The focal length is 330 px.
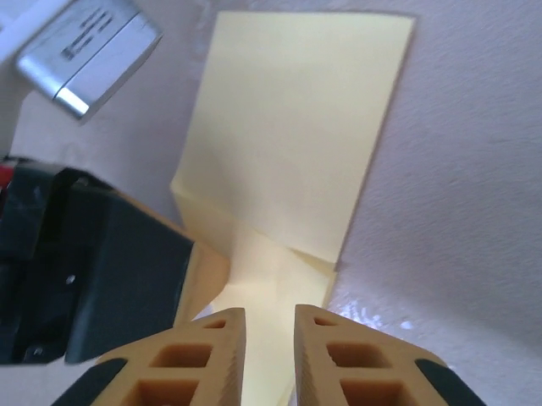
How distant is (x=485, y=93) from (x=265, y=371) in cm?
14.5

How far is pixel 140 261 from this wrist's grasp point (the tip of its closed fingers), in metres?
0.055

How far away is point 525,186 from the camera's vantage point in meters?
0.108

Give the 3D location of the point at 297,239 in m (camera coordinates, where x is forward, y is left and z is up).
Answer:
(0.148, -0.013, -0.017)

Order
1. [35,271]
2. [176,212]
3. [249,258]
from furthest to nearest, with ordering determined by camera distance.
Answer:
[176,212] > [249,258] > [35,271]

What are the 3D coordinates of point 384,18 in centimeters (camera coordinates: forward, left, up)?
(13.1, -4.6, 7.2)

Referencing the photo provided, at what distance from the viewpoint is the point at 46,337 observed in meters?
0.112

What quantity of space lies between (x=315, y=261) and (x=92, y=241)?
0.087 m

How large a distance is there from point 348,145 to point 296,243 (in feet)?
0.155

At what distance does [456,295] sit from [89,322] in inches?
5.04

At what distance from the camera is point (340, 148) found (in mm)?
139

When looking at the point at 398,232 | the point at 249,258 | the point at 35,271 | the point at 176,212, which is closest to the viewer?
the point at 35,271

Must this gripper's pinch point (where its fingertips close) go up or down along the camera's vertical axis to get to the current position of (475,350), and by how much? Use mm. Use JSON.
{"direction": "down", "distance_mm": 18}

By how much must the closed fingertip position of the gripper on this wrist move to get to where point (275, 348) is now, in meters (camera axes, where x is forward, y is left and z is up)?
(0.058, -0.002, -0.034)

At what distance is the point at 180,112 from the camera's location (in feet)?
0.599

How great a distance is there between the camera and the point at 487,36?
11.4 centimetres

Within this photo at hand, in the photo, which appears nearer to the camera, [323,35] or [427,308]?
[427,308]

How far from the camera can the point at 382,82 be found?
0.131m

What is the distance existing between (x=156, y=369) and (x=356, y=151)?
0.349 ft

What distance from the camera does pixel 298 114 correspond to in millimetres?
148

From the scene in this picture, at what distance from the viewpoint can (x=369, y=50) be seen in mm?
133

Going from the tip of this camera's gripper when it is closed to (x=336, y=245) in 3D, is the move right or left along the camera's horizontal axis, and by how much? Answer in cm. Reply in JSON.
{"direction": "right", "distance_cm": 2.7}

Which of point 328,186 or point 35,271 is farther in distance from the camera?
point 328,186

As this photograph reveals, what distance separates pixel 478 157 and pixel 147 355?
118 millimetres

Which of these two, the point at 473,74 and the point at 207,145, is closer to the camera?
the point at 473,74

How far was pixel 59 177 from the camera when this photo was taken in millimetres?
101

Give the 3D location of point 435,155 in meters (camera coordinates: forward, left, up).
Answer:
(0.121, -0.061, 0.017)
